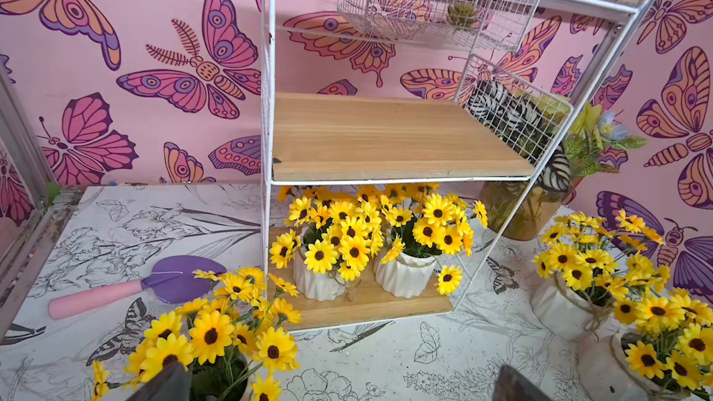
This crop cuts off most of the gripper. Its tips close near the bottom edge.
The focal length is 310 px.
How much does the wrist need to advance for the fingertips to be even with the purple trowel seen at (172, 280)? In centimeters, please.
around 28.4 cm
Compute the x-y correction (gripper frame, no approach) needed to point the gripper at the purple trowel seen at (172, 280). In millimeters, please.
left: 241 mm, then down: 196 mm
